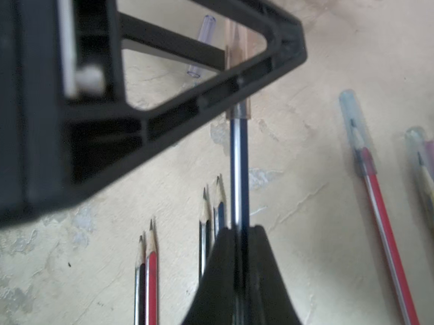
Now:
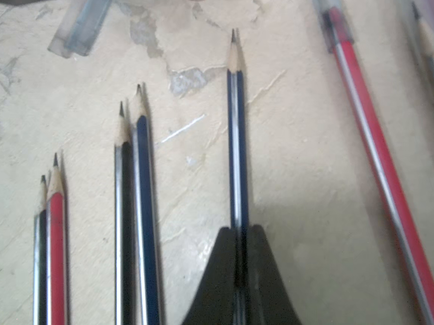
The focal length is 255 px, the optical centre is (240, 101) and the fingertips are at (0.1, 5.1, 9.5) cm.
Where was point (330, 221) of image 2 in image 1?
[357, 299]
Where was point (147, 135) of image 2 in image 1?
[224, 216]
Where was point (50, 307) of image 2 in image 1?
out of view
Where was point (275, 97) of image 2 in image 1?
[319, 202]
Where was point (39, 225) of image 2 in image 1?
[139, 275]
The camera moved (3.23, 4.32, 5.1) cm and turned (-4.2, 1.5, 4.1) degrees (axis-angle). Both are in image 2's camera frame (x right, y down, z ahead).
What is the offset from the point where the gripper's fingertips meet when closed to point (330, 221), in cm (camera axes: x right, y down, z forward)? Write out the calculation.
Same point in image 1: (357, 299)
Lens distortion: small, but non-square pixels can throw off triangulation
Depth ≈ 9.3 cm
Right of the camera ≈ 3.3 cm
Down from the camera ≈ 4.1 cm
Offset = (right, down, depth) - fingertips = (3.3, 4.1, 9.3) - (0.1, 5.1, 9.5) = (3.2, -1.0, -0.2) cm
Would closing now pinch that exact spot? maybe
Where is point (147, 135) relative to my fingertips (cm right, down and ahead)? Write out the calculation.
Same point in image 1: (224, 216)
Lens distortion: small
With the camera's turn undone = (224, 216) rotated by (4.2, -1.5, -4.1) degrees = (225, 195)
Parallax in x = 225 - 147 = 78 px
Pixels from centre = 225 - 240 = -15 px
Depth = (focal length × move right - pixels from centre × move ahead) / parallax = (255 × 3.23 - (-15) × 5.1) / 78 = (823.65 - (-76.5)) / 78 = 900.15 / 78 = 11.5 cm
Right of the camera = (x - centre x) × depth / focal length = (147 - 240) × 11.5 / 255 = -4.2 cm
Down from the camera = (y - centre y) × depth / focal length = (135 - 101) × 11.5 / 255 = 1.5 cm
Offset = (right, down, depth) - fingertips = (-4.2, 1.5, 11.5) - (0.1, 5.1, 9.5) = (-4.3, -3.6, 2.0) cm
Would closing now pinch that exact spot? no
